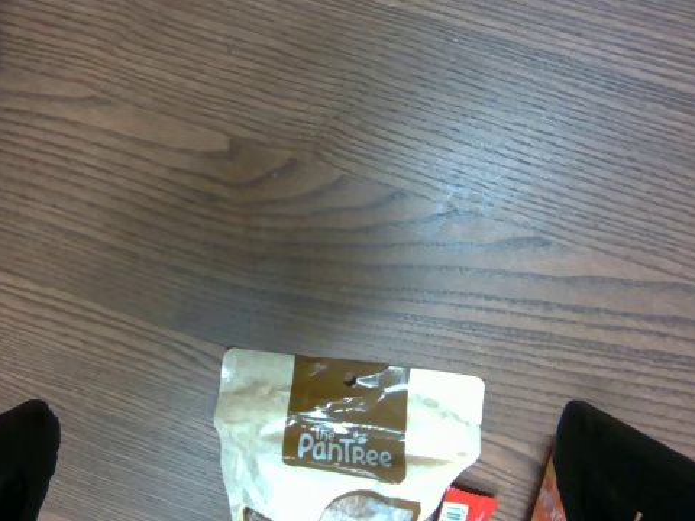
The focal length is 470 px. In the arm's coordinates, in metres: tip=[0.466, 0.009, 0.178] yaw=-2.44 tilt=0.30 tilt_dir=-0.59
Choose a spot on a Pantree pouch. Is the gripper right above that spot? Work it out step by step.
Pantree pouch: at (349, 434)
Spot straight below the gripper: (325, 268)
Offset right in the image ≈ 0.016 m
Offset up in the image ≈ -0.094 m
Image right, in the arm's axes = (cos(yaw), sin(yaw)) = (cos(-2.44), sin(-2.44)) = (-0.764, -0.645)
Image up, in the arm's axes = (-sin(yaw), cos(yaw)) = (0.645, -0.764)
Move = offset right × image right + offset up × image up = 0.016 × (-0.764, -0.645) + (-0.094) × (0.645, -0.764) = (-0.073, 0.061) m
Goal = tip + move = (0.466, 0.009) + (-0.073, 0.061) = (0.393, 0.070) m
Distance to move = √((-0.073)² + 0.061²) = 0.095 m
Lined up (within 0.02 m)? 0.095 ≥ 0.02, so no
